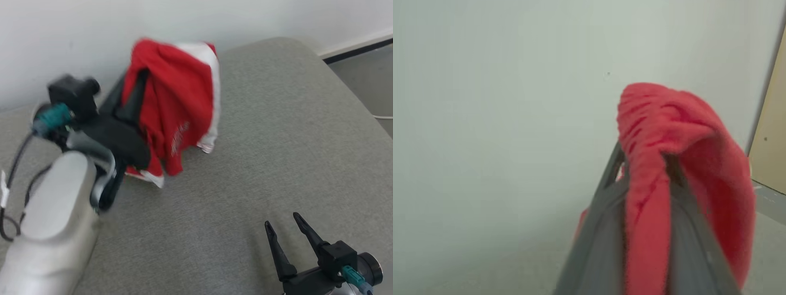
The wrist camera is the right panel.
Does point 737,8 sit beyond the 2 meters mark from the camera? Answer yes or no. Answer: No.
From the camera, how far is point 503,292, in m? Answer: Approximately 0.360 meters.
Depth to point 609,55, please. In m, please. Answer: Approximately 0.609 meters.
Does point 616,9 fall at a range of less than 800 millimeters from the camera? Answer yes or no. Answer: Yes.
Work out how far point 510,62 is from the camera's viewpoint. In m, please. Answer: Approximately 0.487 meters.
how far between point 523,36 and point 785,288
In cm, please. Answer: Approximately 56.6 centimeters.
